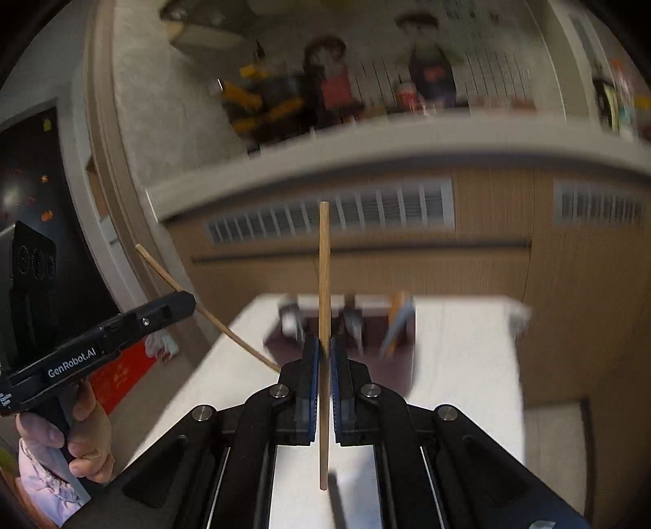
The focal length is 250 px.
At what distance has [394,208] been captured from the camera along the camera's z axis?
0.409 metres

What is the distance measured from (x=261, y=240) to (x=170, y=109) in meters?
0.660

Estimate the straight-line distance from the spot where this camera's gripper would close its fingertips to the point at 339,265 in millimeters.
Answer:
394

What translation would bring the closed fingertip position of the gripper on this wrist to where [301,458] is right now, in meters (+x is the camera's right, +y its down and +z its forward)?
(-0.029, 0.191, 0.125)

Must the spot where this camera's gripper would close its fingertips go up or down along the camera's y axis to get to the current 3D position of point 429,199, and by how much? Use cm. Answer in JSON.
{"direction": "up", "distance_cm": 16.4}

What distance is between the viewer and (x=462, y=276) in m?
0.417

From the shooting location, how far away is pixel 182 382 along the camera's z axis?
111.4 cm

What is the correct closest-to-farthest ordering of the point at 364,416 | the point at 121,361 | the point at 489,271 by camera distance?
1. the point at 364,416
2. the point at 489,271
3. the point at 121,361

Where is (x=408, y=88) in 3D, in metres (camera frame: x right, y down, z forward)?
(0.280, -0.621, 0.626)

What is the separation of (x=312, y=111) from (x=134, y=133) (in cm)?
57.4

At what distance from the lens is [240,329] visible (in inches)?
20.59

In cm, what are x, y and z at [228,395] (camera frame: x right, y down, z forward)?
(-16.3, 20.2, 37.0)

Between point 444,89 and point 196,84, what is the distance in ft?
3.130

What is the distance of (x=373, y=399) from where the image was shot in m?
0.073

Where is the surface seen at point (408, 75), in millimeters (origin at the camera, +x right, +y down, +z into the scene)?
(304, -722, 651)

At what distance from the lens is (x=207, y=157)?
0.819 m

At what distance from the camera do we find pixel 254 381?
38.7 centimetres

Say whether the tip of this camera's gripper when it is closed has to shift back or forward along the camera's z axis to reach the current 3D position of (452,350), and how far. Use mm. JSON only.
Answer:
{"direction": "forward", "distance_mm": 210}

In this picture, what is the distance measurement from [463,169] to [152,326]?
16.98 inches

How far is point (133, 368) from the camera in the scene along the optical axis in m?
1.270

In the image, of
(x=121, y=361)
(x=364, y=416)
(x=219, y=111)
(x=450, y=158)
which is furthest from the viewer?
(x=121, y=361)

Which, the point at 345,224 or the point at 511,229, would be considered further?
the point at 345,224

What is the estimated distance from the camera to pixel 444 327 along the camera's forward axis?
1.272 feet

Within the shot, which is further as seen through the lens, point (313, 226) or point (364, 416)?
point (313, 226)

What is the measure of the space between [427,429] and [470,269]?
0.418m

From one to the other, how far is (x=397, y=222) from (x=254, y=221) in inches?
12.18

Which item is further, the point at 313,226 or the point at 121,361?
the point at 121,361
